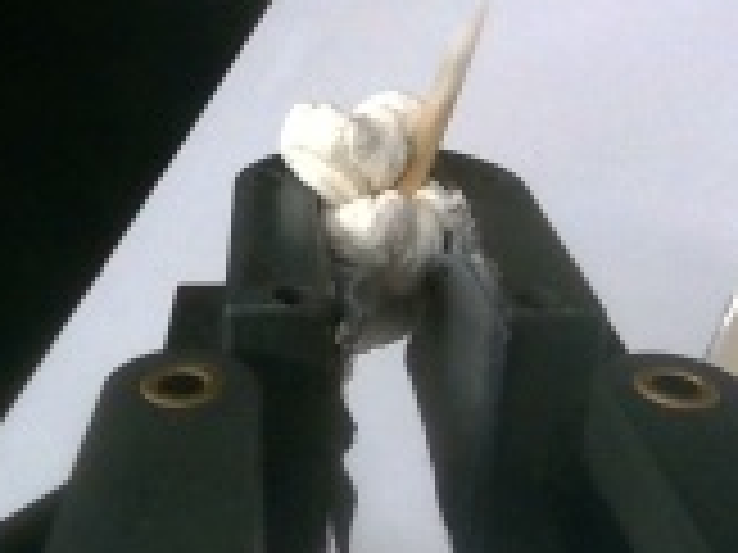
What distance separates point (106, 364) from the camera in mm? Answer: Close to 416 mm.
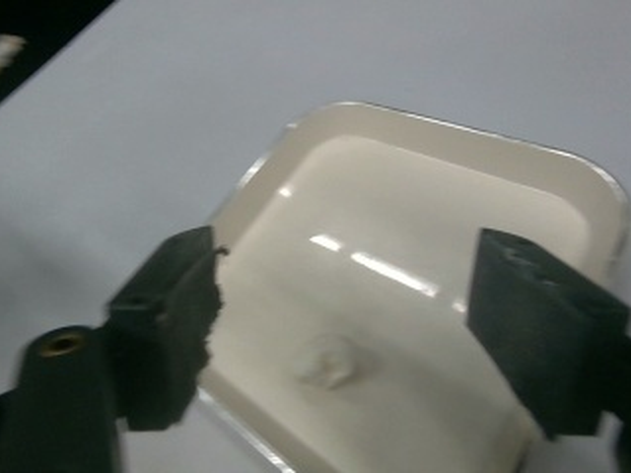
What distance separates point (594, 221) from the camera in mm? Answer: Close to 161 mm.
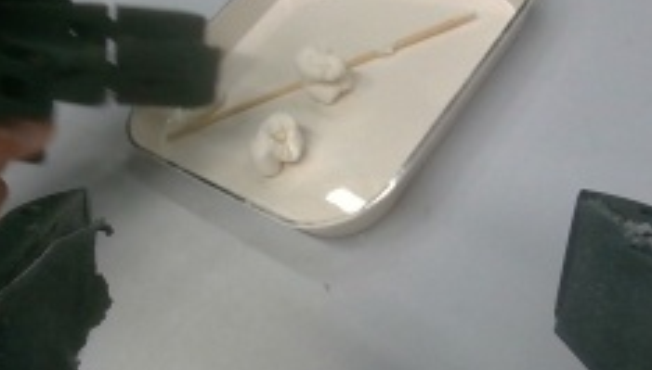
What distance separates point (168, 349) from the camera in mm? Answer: Close to 220 mm.
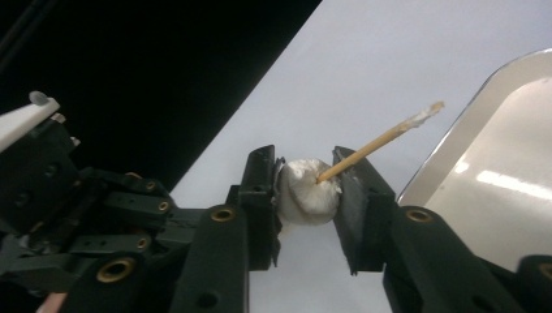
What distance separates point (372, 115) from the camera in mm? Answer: Close to 258 mm.
